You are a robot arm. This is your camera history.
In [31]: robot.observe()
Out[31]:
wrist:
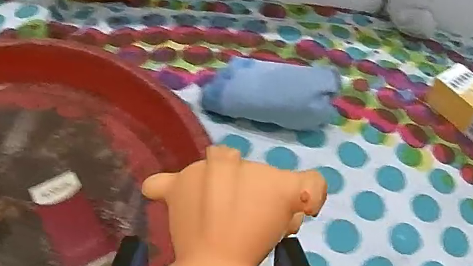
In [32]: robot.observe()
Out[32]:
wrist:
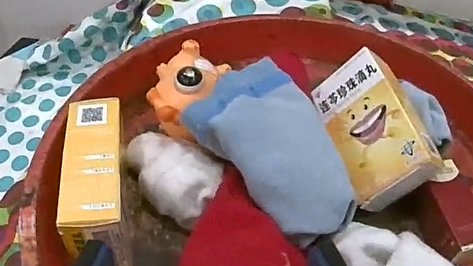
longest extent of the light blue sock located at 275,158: 0.098 metres
